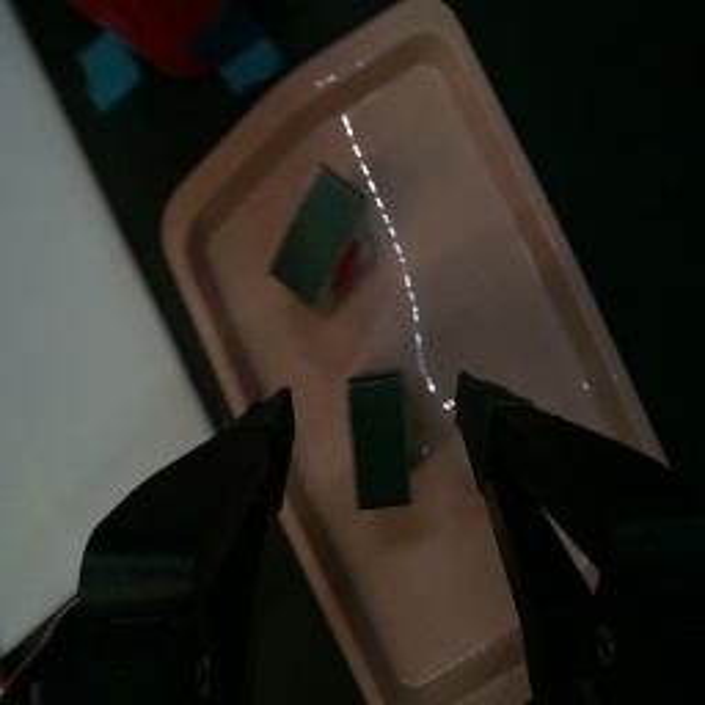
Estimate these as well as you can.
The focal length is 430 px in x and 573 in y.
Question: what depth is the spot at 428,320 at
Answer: About 18.6 centimetres.

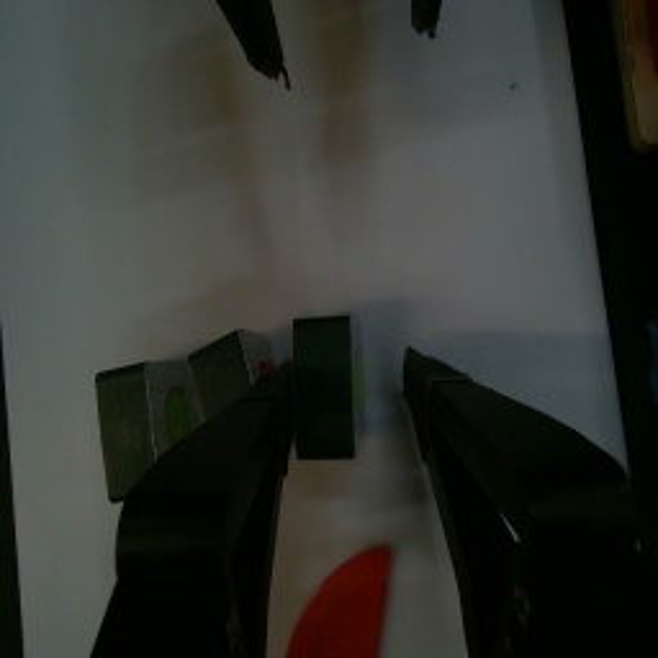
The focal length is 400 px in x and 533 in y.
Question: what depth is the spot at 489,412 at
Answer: About 9.6 centimetres.

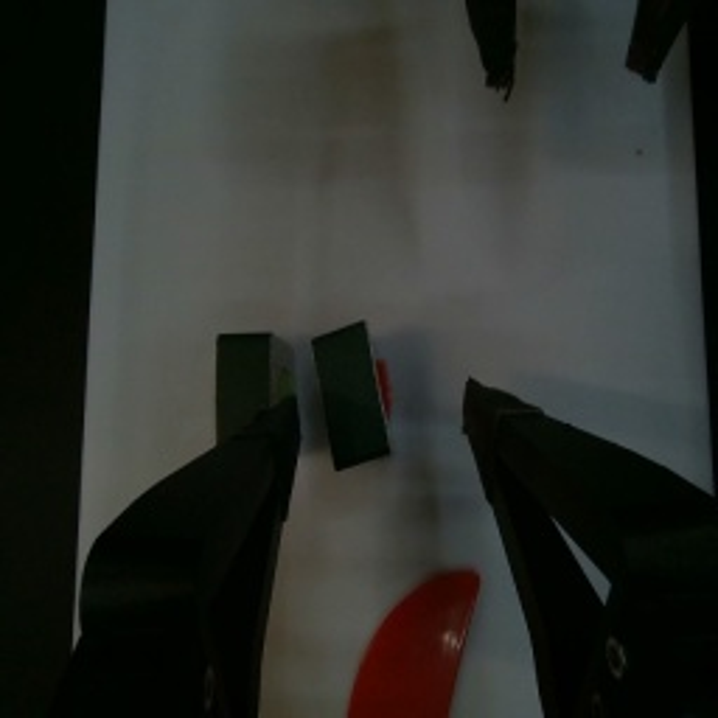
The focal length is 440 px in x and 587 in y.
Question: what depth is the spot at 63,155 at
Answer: About 21.1 centimetres.

